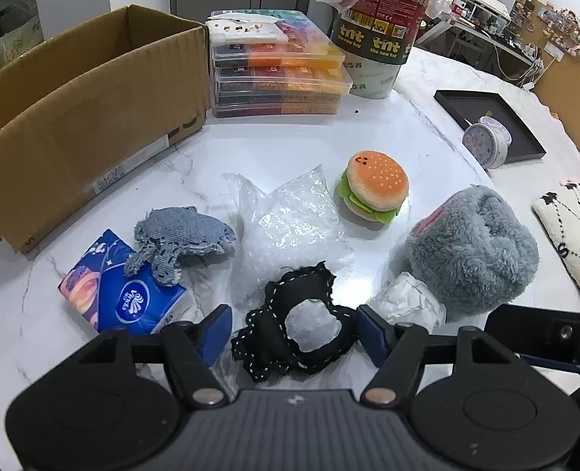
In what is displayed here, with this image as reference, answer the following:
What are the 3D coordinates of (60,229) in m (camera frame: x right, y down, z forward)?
(-0.177, -0.006, 0.176)

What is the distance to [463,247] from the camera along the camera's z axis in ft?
0.469

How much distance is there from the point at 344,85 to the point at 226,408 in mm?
277

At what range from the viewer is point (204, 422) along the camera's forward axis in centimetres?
4.9

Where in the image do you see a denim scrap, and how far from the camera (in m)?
(183, 236), 0.160 m

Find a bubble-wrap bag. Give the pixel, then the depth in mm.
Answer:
(290, 229), 175 mm

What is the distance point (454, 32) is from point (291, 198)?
6.623 feet

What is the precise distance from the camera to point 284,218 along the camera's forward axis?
0.178 metres

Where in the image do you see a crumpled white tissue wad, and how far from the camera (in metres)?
[408, 301], 0.152 metres

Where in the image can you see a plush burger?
[376,185]

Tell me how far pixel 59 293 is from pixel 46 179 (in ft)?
0.251

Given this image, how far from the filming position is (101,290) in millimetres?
137

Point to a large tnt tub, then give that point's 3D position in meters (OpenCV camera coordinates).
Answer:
(376,28), at (0.090, -0.219, 0.244)

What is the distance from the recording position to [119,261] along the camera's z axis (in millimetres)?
149

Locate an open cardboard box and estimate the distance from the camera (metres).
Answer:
(80, 95), 0.127 metres

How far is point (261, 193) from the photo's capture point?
18.5cm

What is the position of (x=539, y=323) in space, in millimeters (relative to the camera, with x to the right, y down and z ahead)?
(85, 30, 70)

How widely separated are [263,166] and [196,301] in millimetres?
122

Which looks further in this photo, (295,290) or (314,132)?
(314,132)

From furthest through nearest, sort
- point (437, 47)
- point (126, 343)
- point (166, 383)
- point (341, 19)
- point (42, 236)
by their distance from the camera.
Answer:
1. point (437, 47)
2. point (341, 19)
3. point (42, 236)
4. point (166, 383)
5. point (126, 343)

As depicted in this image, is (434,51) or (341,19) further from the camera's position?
(434,51)

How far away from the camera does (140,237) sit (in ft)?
0.526

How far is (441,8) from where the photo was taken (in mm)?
221
